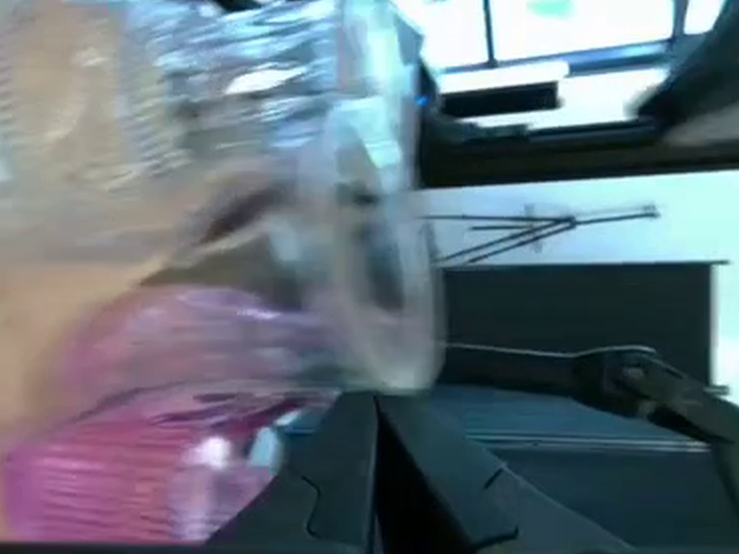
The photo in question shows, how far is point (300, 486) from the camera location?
6.8 centimetres

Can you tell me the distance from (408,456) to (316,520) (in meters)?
0.021

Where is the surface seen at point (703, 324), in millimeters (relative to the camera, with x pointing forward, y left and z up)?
(2745, -1338, -194)

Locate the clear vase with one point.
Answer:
[141, 111]

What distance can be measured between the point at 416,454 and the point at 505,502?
0.014 metres

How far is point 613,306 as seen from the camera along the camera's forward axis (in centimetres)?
280.2

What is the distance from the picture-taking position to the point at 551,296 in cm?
285.5

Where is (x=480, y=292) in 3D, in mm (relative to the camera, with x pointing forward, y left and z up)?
(2925, -480, -69)

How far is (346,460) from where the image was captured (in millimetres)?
75

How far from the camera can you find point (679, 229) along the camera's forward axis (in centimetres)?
299.9

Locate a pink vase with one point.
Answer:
[161,440]

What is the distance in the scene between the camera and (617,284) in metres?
2.805

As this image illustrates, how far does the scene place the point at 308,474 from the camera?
0.071m

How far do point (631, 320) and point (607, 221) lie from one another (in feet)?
1.724

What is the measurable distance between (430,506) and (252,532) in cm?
2.1

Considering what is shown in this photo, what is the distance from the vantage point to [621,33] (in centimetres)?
280.2
